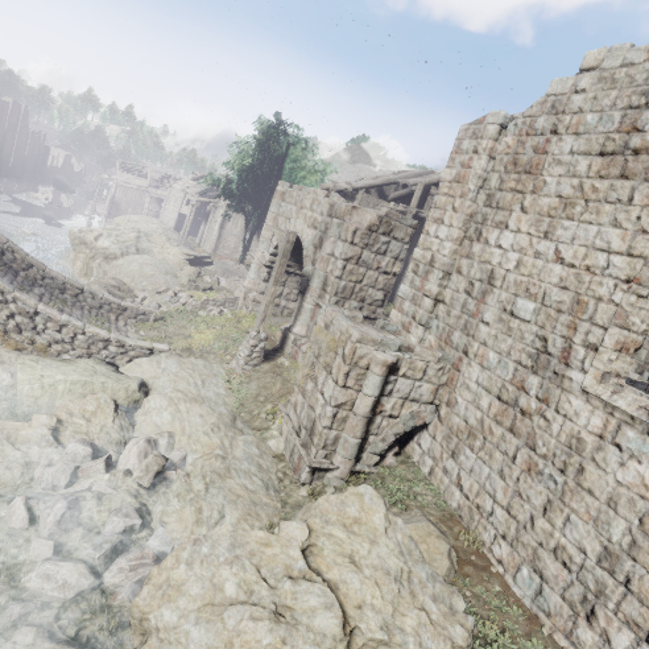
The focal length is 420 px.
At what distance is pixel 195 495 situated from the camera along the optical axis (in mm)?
8556

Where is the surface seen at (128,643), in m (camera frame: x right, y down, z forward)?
(-2.82, 4.53, 6.29)

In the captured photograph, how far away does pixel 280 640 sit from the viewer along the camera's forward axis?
5.23 metres

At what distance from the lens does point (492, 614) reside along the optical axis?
732cm

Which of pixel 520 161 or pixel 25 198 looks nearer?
pixel 520 161

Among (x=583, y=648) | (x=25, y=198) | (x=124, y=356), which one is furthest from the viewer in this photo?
(x=25, y=198)

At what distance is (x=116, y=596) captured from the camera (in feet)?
22.3

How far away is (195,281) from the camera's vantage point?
2410 centimetres

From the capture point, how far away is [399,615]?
5.68 meters

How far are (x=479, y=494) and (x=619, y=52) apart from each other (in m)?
8.87

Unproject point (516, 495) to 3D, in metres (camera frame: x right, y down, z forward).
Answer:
(3.48, 3.08, 8.11)

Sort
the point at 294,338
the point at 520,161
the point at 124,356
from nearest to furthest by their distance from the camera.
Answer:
1. the point at 520,161
2. the point at 124,356
3. the point at 294,338

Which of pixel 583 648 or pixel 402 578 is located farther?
pixel 583 648

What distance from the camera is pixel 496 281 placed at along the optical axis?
9.34 meters

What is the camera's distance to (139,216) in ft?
138

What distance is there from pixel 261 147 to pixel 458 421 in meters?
29.3

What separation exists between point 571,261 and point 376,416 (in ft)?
16.5

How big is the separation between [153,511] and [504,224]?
9.44 meters

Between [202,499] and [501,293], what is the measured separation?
7.47m

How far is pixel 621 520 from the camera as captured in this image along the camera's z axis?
21.8 feet

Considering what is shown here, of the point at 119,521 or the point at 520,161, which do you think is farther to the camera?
the point at 520,161

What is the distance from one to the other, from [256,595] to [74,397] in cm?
787

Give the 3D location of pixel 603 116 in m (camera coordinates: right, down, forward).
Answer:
(5.21, -3.91, 7.86)
